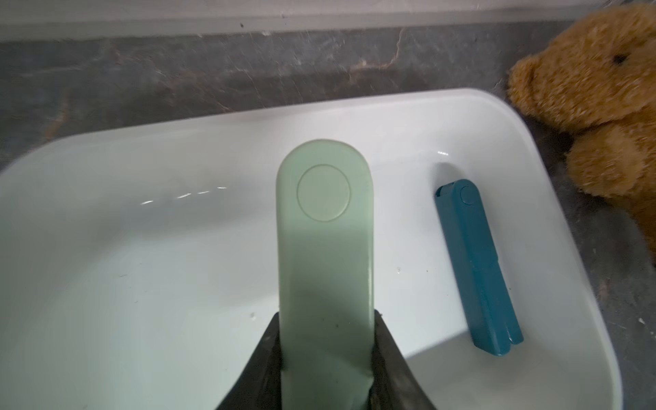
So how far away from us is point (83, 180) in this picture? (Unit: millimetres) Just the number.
137
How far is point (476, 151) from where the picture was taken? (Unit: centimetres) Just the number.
21.7
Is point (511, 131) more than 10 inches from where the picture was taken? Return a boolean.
False
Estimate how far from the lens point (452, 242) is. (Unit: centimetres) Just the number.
21.1
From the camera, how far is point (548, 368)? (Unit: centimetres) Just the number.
17.8
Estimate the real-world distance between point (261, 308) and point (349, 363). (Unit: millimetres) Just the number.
130
